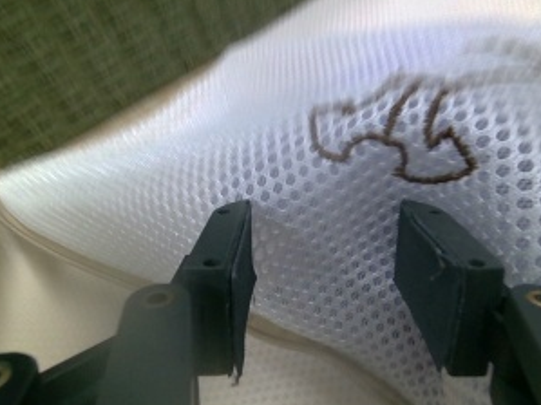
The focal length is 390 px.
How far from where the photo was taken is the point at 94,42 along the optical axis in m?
0.254

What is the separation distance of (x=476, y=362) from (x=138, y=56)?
0.887 ft

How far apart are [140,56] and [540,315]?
0.276 m

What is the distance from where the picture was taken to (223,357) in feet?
0.250

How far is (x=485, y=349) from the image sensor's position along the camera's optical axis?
0.237 ft

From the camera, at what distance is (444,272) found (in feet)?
0.246

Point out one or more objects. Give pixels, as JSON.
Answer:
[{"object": "brown embroidered outline motif", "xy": [397, 134]}]

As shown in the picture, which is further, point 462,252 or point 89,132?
point 89,132

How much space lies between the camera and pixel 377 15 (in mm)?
270

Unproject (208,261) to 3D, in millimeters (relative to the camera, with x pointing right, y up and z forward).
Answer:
(-12, -11, 77)

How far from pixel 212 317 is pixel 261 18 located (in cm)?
28.0

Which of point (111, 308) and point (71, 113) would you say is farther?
point (71, 113)

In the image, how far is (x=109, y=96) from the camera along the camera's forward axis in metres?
0.274

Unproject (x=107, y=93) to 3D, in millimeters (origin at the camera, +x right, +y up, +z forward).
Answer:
(-110, 74, 273)

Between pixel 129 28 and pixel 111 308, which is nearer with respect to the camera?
pixel 111 308

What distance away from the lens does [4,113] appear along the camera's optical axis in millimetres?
248

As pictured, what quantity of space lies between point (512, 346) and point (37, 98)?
280 millimetres

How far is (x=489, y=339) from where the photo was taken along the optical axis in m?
0.071
